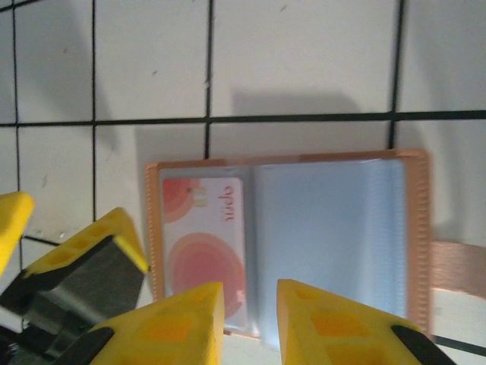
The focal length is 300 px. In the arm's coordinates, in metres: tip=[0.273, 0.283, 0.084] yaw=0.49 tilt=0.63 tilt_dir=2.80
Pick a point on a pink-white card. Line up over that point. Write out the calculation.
Pink-white card: pixel (203, 208)
Where the gripper would land: (304, 251)
Offset right in the picture ≈ -0.059 m
Offset up in the picture ≈ 0.021 m
Picture right, in the arm's axes = (cos(yaw), sin(yaw)) = (cos(0.49), sin(0.49)) = (0.882, 0.471)
Picture up, in the arm's axes = (-sin(yaw), cos(yaw)) = (-0.471, 0.882)
Move = offset right × picture right + offset up × picture up = -0.059 × (0.882, 0.471) + 0.021 × (-0.471, 0.882) = (-0.062, -0.009) m
Target = tip + move = (0.273, 0.283) + (-0.062, -0.009) = (0.211, 0.274) m
Distance to move = √((-0.062)² + (-0.009)²) = 0.063 m
Lined up before moving (within 0.02 m)? 0.063 ≥ 0.02, so no
